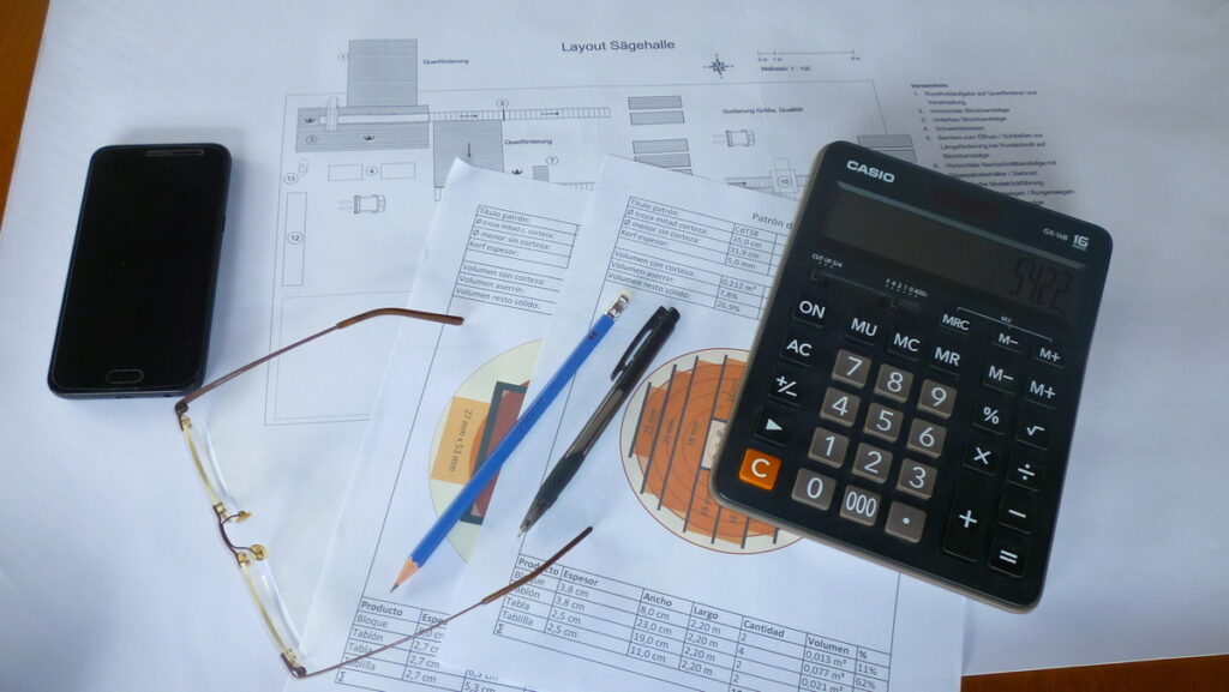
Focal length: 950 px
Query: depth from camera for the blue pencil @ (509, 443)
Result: The z-distance from the camera to the blue pencil @ (509, 443) is 48.8 centimetres.
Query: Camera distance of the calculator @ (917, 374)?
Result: The z-distance from the camera to the calculator @ (917, 374) is 46.6 centimetres.
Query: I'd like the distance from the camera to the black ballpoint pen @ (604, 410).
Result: The black ballpoint pen @ (604, 410) appears at a camera distance of 49.7 centimetres.
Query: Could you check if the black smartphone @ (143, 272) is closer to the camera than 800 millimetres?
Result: Yes.
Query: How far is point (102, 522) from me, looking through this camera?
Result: Point (102, 522) sits 48.9 centimetres from the camera.
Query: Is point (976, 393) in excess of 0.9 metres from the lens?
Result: No.
